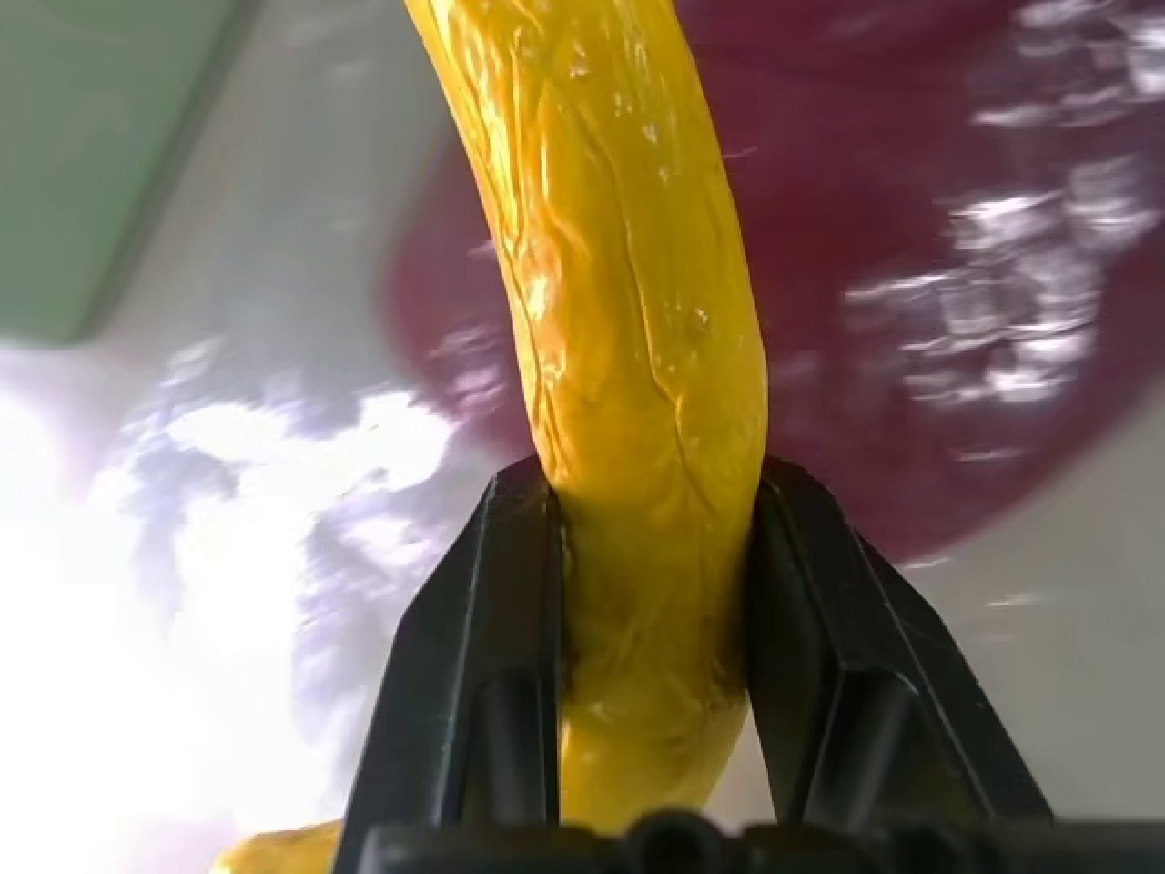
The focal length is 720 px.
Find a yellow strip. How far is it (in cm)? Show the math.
Pixel: (639, 363)
Endpoints: (526, 413), (765, 366)
Size in the image = sqrt((765 - 526)**2 + (413 - 366)**2) = 244 px
True size ~ 2.5 cm
Distance from the camera = focal length * true size / size in the image = 720 * 2.5 / 244 = 7.4 cm
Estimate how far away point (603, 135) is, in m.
0.07
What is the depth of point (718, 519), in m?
0.07
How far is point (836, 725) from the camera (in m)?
0.06
